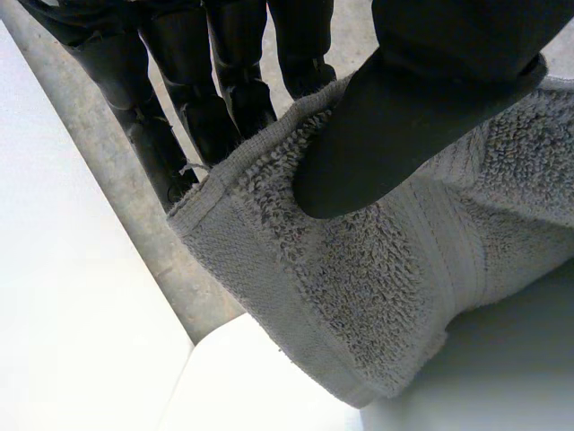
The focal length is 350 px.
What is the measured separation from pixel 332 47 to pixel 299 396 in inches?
20.98

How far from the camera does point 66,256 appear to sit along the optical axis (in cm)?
41.8

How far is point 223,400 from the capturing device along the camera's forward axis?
0.40m

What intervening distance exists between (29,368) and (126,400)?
12.6 cm

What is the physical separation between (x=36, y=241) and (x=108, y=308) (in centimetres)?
11.9

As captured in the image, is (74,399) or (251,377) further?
(251,377)

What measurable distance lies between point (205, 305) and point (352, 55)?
1.674ft

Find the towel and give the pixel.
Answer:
(359, 297)

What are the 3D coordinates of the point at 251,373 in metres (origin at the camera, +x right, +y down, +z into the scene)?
(-0.044, 0.190, 0.429)

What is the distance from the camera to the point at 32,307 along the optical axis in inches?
13.09

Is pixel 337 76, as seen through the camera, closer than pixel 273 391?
No

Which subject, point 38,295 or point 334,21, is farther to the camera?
point 334,21

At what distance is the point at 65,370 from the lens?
33.2 centimetres

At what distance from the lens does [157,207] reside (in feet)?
2.02

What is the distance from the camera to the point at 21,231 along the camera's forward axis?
1.206 feet

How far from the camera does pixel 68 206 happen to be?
47.6cm

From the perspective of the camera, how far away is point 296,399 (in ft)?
1.12

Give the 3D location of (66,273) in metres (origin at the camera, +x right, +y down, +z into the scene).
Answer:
(-0.254, 0.063, 0.402)
